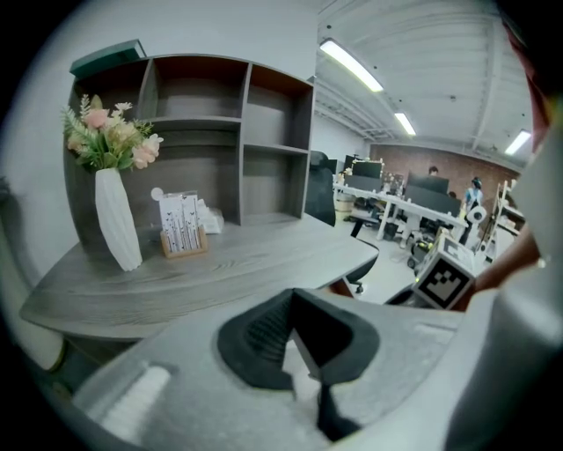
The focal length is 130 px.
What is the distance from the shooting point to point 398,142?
305.3 centimetres

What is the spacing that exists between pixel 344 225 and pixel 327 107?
9.832 feet

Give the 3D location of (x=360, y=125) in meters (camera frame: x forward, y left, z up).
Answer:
(3.196, -2.270, 3.006)

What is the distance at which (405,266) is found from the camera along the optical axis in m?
1.303

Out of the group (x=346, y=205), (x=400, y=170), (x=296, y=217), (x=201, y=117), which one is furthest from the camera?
(x=400, y=170)

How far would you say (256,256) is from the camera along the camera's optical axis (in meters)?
0.292

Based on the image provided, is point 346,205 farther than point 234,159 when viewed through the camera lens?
Yes

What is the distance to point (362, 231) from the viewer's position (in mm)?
2296

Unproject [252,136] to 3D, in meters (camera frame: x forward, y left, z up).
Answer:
(0.454, 0.127, 0.337)

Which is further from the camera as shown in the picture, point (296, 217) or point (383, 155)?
point (383, 155)

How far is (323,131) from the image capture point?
3.045 meters

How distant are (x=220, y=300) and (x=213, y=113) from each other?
560 millimetres

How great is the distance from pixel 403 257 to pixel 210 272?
2.237m

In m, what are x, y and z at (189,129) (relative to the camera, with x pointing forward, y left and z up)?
(0.328, 0.318, 0.311)

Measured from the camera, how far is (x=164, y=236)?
236 millimetres

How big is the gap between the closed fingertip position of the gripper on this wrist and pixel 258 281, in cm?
13.7

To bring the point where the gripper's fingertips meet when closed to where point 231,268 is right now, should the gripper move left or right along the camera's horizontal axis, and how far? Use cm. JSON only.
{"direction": "left", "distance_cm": 11.6}

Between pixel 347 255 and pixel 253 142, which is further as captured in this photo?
pixel 253 142

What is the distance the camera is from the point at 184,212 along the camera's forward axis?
0.851 feet

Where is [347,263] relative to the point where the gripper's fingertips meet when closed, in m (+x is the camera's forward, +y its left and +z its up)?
(0.178, -0.135, -0.040)

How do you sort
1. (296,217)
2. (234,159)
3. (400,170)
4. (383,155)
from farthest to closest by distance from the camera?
1. (383,155)
2. (400,170)
3. (296,217)
4. (234,159)

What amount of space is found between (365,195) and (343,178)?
679 millimetres

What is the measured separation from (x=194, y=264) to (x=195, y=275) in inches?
1.36

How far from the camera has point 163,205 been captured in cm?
23.2

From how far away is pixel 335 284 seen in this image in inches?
14.43

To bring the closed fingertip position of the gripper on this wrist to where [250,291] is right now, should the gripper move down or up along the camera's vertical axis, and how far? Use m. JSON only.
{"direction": "down", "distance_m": 0.058}

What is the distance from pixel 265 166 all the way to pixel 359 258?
0.482 metres
